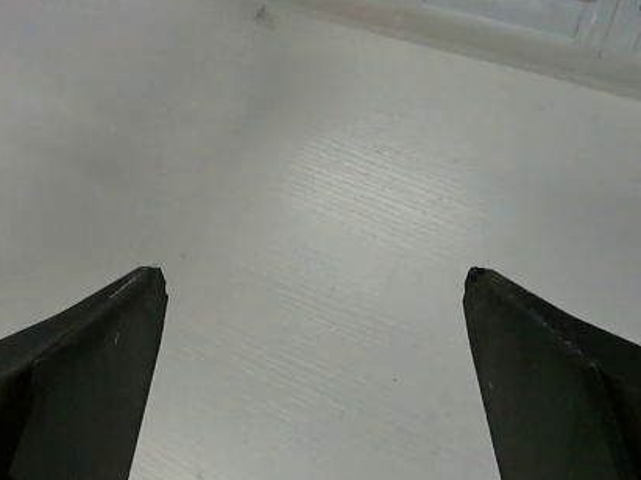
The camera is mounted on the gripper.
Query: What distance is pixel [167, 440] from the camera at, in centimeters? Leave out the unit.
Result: 38
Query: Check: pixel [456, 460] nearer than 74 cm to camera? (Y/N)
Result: Y
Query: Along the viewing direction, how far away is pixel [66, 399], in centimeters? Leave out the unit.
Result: 10
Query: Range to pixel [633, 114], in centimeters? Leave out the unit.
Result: 35
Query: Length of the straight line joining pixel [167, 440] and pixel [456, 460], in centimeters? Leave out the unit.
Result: 17
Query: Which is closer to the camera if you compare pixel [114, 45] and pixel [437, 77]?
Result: pixel [437, 77]
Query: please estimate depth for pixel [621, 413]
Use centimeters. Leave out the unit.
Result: 7
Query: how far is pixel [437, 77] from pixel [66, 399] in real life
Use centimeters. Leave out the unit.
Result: 34
